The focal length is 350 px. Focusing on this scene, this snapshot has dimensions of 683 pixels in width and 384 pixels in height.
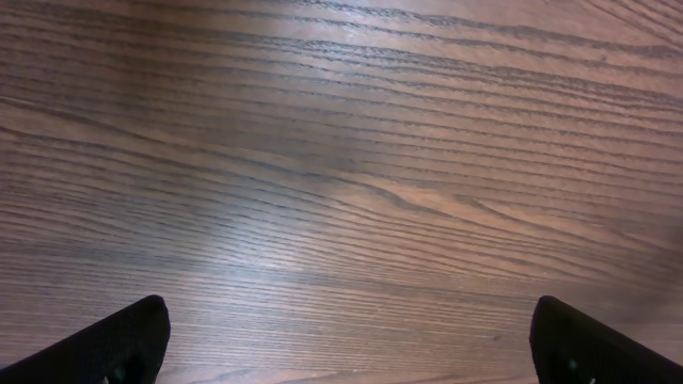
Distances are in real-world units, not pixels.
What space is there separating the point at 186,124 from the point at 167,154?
0.74 inches

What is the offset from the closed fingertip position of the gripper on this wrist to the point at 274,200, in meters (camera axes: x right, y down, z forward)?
(-0.037, -0.030, 0.100)

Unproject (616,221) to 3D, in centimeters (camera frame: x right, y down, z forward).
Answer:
(20.8, 2.2, 26.0)

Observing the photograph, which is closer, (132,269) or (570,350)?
(570,350)

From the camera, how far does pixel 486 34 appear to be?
0.179 metres

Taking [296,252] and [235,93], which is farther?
[296,252]

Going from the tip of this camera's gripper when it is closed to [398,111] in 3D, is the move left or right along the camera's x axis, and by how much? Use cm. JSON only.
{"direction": "right", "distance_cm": 3.1}

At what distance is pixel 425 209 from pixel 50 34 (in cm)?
20.4

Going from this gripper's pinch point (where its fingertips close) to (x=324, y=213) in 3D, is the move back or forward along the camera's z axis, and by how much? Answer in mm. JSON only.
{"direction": "forward", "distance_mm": 111}

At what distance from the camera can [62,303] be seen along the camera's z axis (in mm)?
197

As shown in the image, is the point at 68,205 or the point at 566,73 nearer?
the point at 68,205

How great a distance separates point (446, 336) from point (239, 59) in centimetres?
25.1

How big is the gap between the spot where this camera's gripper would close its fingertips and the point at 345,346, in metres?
0.183

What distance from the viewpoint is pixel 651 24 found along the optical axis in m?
0.195

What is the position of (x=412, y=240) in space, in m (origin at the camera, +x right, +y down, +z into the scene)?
(0.046, 0.031, 0.228)

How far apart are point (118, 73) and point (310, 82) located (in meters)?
0.086

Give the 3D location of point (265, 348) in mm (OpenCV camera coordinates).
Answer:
(-55, 110, 244)

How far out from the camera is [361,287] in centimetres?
23.7

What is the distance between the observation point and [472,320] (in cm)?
27.6

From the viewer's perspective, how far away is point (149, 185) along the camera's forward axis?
0.583 ft

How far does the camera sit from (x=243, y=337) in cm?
23.5

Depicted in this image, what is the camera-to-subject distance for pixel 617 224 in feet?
0.859

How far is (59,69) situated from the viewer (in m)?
0.148

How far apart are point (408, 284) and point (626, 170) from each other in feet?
0.566

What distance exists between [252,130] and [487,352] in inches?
10.70

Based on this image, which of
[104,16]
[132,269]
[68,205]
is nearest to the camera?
[104,16]

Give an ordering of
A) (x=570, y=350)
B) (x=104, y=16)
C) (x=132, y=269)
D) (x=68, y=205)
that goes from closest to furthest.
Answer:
(x=570, y=350), (x=104, y=16), (x=68, y=205), (x=132, y=269)
